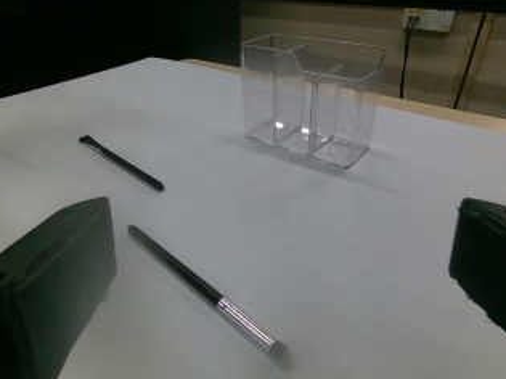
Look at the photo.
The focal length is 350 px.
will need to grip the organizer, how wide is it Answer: 13.2 centimetres
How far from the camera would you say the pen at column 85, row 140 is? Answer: 38.2 centimetres
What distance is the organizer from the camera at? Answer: 30.8 centimetres
